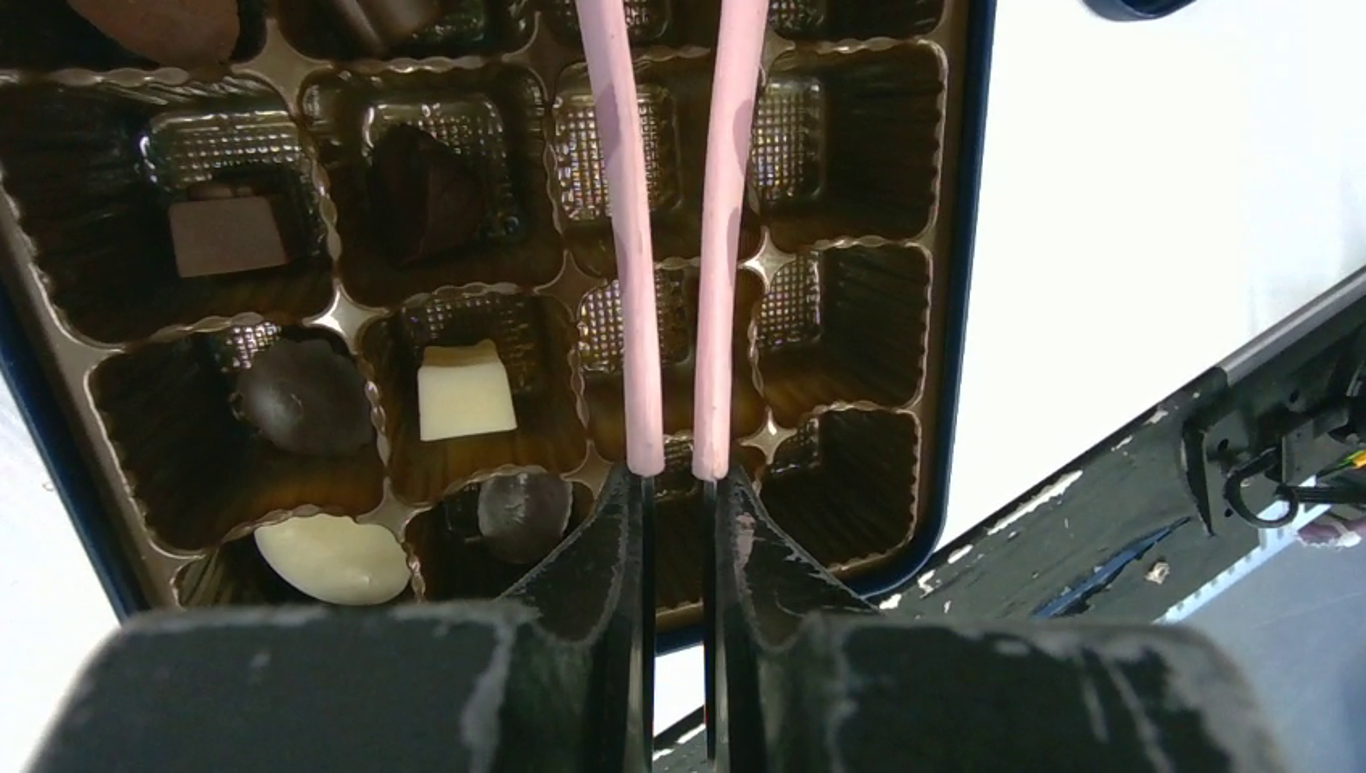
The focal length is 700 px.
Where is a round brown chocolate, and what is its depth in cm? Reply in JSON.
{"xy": [300, 385], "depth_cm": 15.6}
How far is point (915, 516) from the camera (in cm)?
19.1
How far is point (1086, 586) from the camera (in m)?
0.31
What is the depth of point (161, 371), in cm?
13.7
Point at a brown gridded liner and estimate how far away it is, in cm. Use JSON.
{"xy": [116, 136], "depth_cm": 13.2}
